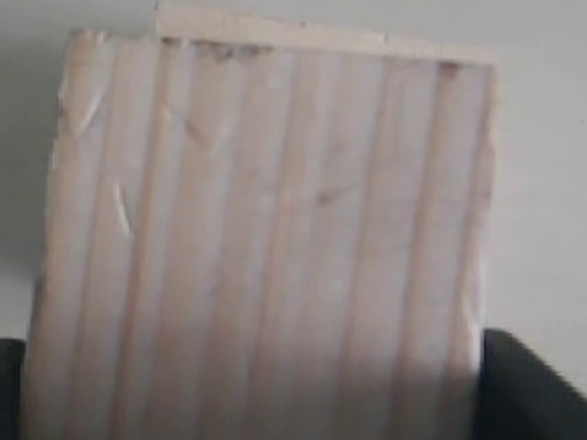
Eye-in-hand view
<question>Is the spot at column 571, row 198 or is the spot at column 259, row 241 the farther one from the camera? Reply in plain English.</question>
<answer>The spot at column 571, row 198 lies farther out.</answer>
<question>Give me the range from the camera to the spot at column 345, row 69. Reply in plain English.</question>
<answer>It's roughly 10.5cm from the lens.</answer>
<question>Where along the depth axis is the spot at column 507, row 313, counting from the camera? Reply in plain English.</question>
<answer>That's 30.0cm.</answer>
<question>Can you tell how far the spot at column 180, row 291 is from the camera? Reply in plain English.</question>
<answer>10.5cm or so.</answer>
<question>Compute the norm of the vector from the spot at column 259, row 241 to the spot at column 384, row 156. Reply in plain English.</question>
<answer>Estimated: 1.6cm.</answer>
